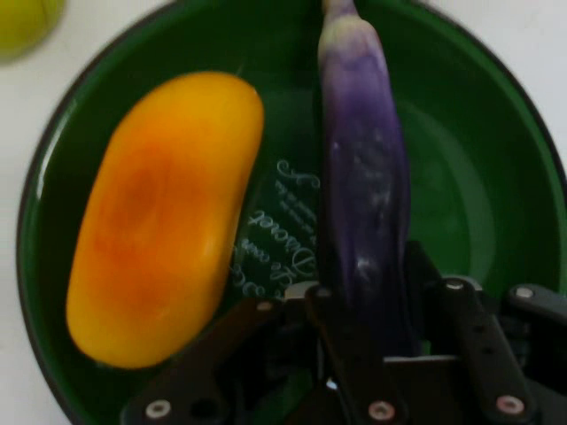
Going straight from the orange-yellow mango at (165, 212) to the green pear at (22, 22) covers 4.2 inches.
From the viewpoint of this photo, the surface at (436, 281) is 6.0 inches away.
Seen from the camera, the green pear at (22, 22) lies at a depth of 8.8 inches.
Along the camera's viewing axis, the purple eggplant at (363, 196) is 6.7 inches out.
